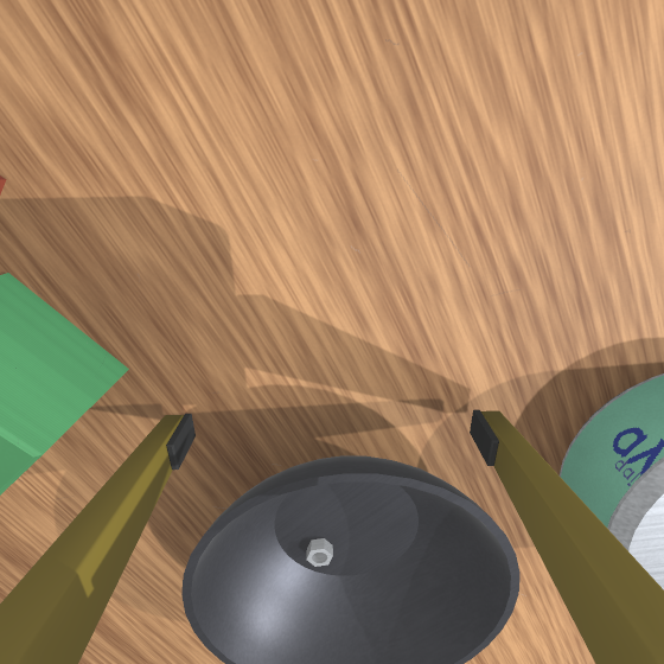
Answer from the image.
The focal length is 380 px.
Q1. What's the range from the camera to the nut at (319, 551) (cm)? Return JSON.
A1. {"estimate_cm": 15.3}

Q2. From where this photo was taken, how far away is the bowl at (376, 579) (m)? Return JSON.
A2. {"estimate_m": 0.165}

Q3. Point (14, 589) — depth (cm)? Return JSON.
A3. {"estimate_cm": 7.0}

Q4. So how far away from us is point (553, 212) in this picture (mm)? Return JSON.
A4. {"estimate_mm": 113}

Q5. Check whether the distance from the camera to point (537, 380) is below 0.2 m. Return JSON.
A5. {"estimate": true}

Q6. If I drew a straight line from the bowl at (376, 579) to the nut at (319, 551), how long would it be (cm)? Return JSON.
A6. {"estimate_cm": 3.3}

